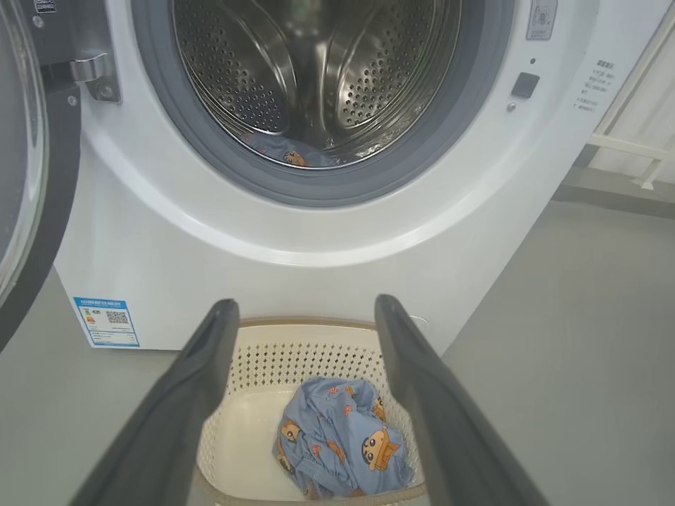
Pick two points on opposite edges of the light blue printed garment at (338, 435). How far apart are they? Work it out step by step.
Real size ≈ 15.4 cm
Endpoints: (276, 442), (396, 430)
Apparent size = √((396 − 276)² + (442 − 430)²) = 121 px
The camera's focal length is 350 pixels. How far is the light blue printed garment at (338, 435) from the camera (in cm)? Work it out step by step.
Depth = focal length × real size ÷ apparent size = 350 × 15.4 ÷ 121 = 44.5 cm
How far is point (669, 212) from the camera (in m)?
1.24
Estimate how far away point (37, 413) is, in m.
0.45
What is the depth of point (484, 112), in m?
0.35
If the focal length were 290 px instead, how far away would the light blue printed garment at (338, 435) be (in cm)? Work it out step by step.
Depth = focal length × real size ÷ apparent size = 290 × 15.4 ÷ 121 = 36.9 cm
